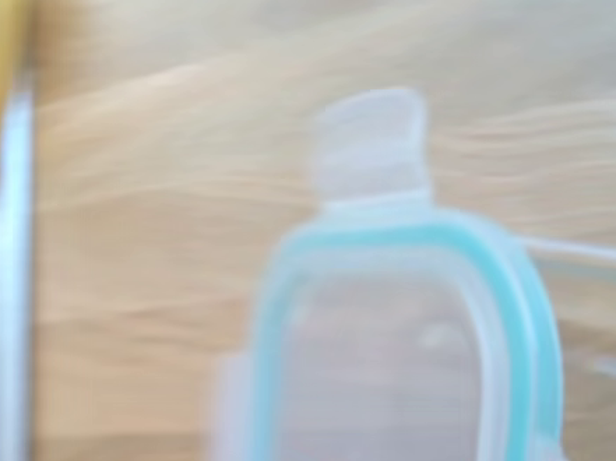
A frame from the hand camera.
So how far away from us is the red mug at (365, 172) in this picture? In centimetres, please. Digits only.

red mug not found

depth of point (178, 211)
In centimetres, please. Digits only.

35.3

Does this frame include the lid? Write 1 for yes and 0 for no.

1

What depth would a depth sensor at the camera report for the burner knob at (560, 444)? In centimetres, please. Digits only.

burner knob not found

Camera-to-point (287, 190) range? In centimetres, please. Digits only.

33.0

